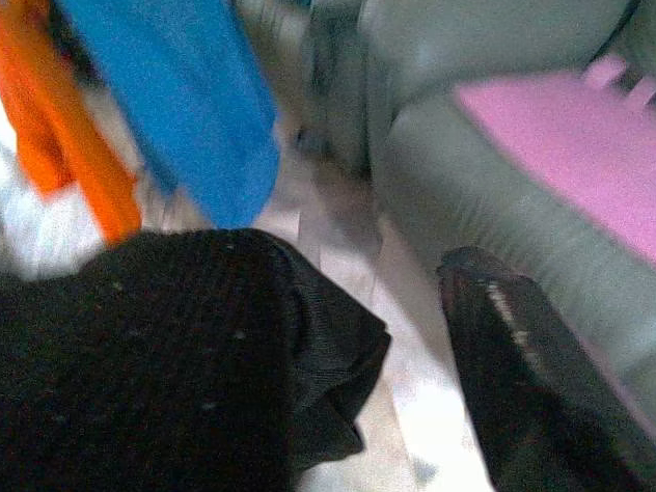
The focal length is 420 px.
The 3D distance between the spot at pixel x=381, y=81 and the spot at pixel x=386, y=243 comes to 410 millimeters.
Of the spot at pixel x=386, y=243 and the spot at pixel x=451, y=188, the one nearer the lens is the spot at pixel x=451, y=188.
From the viewpoint of this photo, the spot at pixel x=616, y=263 is 513 millimeters away.
In this image, the depth of the spot at pixel x=307, y=72 is roughly 1048 millimeters.
Straight-line distance, the spot at pixel x=49, y=164 to the spot at pixel x=616, y=263: 878 millimeters.
The spot at pixel x=307, y=72 and the spot at pixel x=451, y=188 are 574 millimeters apart.
